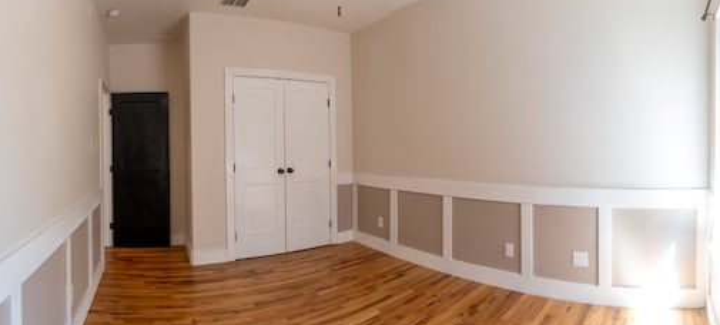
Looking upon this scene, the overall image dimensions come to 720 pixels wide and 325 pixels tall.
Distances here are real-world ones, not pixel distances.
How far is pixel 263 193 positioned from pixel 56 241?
2.41m

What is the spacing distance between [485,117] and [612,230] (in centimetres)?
127

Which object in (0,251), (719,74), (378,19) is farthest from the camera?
(378,19)

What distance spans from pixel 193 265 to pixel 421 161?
2.49 m

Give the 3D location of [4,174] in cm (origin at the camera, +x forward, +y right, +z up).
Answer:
(155, -125, -4)

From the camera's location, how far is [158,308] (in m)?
3.17

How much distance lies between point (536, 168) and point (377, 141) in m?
1.91

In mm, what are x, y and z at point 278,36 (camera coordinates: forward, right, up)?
(4550, -880, 1384)

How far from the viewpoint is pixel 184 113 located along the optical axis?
16.5 feet

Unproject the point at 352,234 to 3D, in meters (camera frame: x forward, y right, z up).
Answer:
(5.07, -0.08, -0.87)

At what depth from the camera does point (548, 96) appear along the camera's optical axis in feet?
10.1

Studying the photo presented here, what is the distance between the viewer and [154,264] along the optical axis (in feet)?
14.4

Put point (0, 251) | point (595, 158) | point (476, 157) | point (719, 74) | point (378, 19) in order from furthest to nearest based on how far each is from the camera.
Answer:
point (378, 19) → point (476, 157) → point (595, 158) → point (719, 74) → point (0, 251)

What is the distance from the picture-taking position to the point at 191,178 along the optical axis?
4.32 meters

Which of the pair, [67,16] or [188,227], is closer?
[67,16]

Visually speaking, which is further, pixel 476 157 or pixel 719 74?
pixel 476 157

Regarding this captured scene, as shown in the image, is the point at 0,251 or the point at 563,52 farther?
the point at 563,52

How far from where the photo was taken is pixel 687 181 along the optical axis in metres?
2.67

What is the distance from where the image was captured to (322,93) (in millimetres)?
4854

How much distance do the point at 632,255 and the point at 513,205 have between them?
0.86 metres

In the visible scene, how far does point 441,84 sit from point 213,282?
2678 mm

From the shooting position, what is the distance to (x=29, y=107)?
5.98 ft

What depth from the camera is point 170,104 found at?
17.2ft
